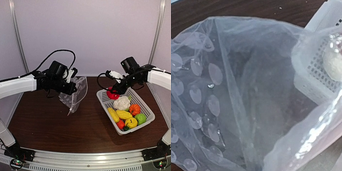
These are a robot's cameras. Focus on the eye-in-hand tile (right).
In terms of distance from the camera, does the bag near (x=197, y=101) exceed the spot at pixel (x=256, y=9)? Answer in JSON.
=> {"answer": false}
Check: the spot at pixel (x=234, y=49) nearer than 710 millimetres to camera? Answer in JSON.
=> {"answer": true}
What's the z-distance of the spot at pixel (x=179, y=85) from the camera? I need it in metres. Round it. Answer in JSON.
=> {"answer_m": 0.29}
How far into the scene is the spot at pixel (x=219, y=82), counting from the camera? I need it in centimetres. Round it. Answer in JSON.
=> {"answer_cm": 31}
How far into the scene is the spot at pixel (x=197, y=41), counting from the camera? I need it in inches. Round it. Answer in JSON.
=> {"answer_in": 13}
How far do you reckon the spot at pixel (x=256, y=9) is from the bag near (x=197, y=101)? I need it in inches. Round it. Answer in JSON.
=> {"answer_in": 11}
